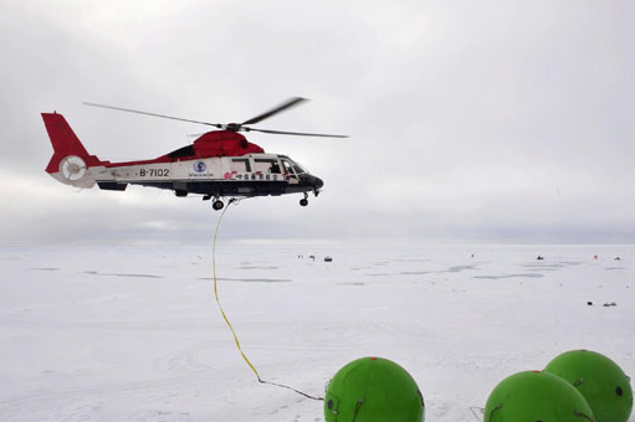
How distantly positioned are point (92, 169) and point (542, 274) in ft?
173

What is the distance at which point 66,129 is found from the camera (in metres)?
9.84

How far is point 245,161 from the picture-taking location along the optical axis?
11.0 metres

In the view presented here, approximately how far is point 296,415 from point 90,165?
27.9 feet

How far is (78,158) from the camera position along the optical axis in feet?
32.5

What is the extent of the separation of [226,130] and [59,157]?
3773 millimetres

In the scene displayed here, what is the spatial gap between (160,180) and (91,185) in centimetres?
149

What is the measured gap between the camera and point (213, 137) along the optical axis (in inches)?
437

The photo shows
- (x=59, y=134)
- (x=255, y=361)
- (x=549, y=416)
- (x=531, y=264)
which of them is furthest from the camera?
(x=531, y=264)

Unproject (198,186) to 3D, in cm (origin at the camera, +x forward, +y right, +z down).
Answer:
(1073, -285, -58)

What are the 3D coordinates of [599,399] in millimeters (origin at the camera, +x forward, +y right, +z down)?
(10717, 6818, 4553)

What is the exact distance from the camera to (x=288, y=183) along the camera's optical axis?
1138cm

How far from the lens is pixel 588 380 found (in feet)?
35.1

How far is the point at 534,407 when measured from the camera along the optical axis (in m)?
8.34

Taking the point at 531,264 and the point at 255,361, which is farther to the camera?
the point at 531,264

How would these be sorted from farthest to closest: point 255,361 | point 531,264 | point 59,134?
point 531,264 > point 255,361 > point 59,134

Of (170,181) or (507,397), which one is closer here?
(507,397)

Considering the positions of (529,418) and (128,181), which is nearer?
(529,418)

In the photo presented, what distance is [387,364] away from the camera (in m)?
9.57

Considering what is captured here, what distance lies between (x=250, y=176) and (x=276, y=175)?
0.65m

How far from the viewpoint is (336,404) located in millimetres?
9461

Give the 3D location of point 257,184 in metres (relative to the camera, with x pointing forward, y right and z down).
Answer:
(11.12, -1.48, -0.66)

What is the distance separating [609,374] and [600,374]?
0.85 ft
